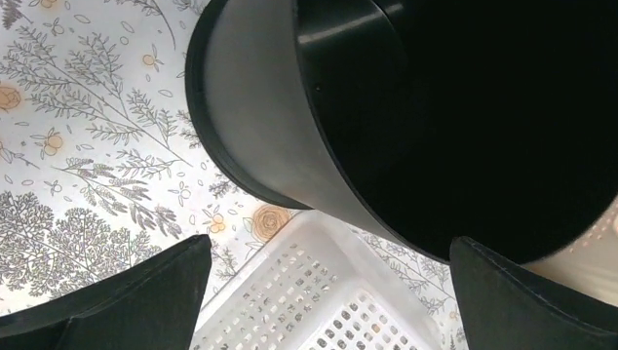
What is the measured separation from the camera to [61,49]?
340 millimetres

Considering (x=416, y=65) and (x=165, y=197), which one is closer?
(x=165, y=197)

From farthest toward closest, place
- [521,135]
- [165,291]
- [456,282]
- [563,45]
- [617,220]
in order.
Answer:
[617,220], [521,135], [563,45], [456,282], [165,291]

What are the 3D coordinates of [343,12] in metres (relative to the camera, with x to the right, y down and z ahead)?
(0.033, -0.151, 0.393)

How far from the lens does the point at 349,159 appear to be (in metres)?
0.404

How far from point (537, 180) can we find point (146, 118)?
0.305 meters

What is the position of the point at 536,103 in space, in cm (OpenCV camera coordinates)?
(15.7, -4.9, 28.0)

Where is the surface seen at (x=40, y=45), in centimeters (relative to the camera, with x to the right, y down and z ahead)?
(-20.3, -9.8, 33.5)

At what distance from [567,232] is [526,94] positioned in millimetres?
121

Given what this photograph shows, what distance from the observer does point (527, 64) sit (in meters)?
0.290

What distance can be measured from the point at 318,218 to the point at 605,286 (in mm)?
281

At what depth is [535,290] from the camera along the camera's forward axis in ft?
0.298

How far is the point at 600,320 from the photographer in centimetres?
7.4

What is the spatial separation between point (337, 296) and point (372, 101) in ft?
0.624

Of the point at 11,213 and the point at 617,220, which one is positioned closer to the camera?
the point at 11,213

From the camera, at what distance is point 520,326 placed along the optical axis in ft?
0.300

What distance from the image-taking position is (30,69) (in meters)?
0.333

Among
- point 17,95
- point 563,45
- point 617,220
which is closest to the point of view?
point 563,45

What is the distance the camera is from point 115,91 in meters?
0.355

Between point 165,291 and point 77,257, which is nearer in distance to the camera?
point 165,291

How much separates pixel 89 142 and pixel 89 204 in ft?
0.164

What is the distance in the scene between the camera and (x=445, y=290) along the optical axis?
1.627ft

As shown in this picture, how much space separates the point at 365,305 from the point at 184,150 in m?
0.205
